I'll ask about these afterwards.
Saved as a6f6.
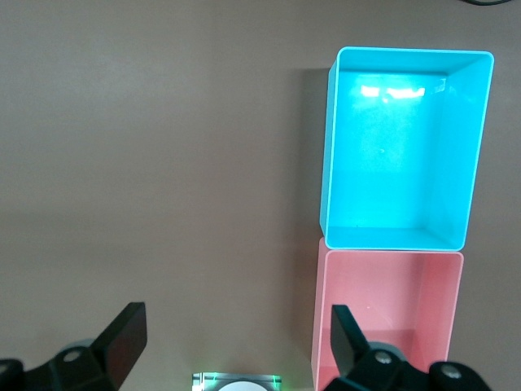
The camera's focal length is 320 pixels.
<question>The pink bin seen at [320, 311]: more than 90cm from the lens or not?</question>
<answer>No.</answer>
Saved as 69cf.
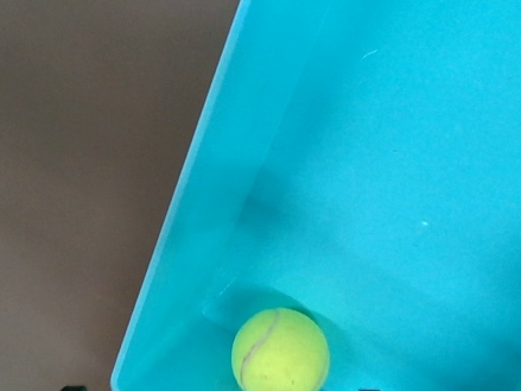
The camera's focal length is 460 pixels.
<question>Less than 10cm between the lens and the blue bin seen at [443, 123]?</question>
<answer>No.</answer>
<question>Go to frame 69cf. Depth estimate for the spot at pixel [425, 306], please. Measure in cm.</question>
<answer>28.4cm.</answer>
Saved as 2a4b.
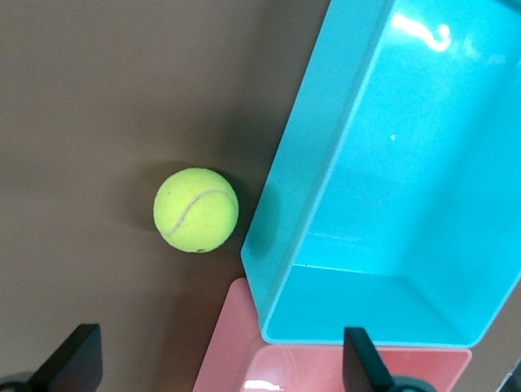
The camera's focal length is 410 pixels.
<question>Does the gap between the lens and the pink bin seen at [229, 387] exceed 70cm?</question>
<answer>No.</answer>
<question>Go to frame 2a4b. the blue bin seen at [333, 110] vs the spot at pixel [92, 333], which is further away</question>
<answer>The blue bin seen at [333, 110].</answer>
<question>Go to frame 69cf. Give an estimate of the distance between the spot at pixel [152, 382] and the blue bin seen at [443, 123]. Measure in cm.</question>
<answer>23.2cm.</answer>
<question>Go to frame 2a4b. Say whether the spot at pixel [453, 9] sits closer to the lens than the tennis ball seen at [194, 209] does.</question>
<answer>No.</answer>
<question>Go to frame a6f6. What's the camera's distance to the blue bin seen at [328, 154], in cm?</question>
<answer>53.5cm.</answer>
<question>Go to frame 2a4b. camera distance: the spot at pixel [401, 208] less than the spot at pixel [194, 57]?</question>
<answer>No.</answer>
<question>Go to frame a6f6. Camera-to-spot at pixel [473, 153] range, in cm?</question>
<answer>50.3cm.</answer>
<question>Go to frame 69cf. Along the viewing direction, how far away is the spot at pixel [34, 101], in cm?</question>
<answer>34.6cm.</answer>
